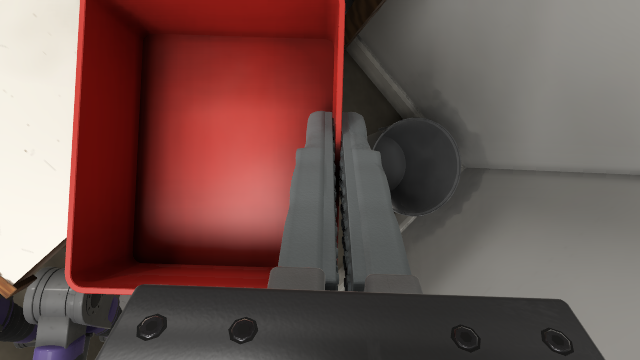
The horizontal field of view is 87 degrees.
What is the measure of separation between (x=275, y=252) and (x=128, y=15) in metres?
0.139

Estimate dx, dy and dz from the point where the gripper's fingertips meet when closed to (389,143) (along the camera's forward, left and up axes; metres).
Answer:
(0.920, -0.214, 0.091)

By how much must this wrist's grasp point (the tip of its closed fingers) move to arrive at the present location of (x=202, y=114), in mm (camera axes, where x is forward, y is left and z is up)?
(19, 71, 10)

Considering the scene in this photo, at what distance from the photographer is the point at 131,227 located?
181mm

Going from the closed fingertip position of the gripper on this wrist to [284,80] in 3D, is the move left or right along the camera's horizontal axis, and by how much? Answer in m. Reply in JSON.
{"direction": "left", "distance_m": 0.027}

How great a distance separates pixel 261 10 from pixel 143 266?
140 millimetres

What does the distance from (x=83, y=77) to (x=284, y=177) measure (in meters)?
0.099

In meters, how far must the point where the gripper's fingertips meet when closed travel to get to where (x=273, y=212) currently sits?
0.057

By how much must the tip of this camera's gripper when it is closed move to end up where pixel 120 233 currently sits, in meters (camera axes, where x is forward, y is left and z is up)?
(0.005, 0.108, -0.052)

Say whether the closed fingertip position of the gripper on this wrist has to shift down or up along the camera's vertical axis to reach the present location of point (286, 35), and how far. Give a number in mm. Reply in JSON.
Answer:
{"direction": "up", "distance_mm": 52}

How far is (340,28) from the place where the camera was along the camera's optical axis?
0.460ft

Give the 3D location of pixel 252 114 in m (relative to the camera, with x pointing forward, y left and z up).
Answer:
(0.185, 0.037, 0.036)

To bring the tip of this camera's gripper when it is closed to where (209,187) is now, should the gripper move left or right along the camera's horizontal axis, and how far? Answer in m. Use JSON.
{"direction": "left", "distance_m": 0.067}

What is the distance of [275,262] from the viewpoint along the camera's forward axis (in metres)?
0.182

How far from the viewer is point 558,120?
24.35 inches

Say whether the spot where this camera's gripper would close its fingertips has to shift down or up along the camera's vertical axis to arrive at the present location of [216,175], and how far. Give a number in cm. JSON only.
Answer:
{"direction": "down", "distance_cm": 2.3}

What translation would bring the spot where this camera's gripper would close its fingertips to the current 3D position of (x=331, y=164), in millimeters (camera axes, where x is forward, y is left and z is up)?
(-45, 3, -20)

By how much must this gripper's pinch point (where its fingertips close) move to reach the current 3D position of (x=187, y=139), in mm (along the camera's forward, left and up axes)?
(18, 79, -4)

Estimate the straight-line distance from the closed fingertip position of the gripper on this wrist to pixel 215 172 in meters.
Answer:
0.070

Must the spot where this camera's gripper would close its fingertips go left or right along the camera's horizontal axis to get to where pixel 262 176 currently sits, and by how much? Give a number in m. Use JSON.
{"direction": "left", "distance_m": 0.039}
